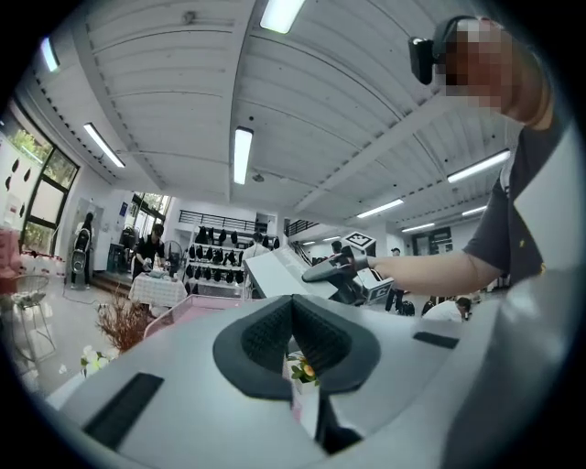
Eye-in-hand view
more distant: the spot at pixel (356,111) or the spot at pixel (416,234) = The spot at pixel (416,234)
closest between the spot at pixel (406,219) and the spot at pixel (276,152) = The spot at pixel (276,152)
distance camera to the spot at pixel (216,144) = 180 centimeters
